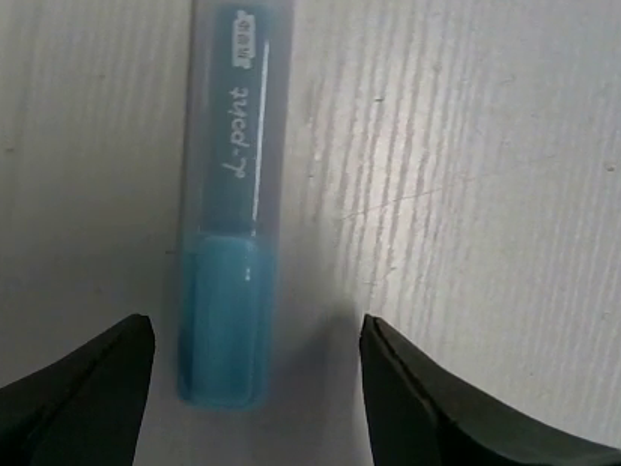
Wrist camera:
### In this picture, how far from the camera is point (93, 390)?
0.100 m

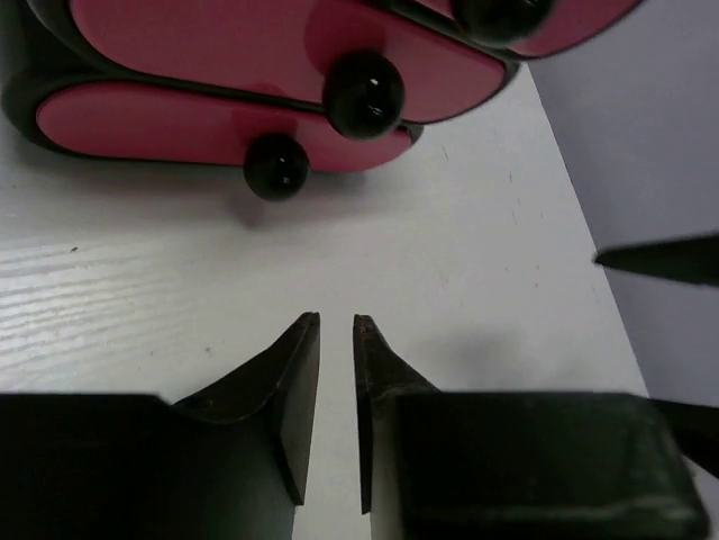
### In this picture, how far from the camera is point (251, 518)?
0.071 m

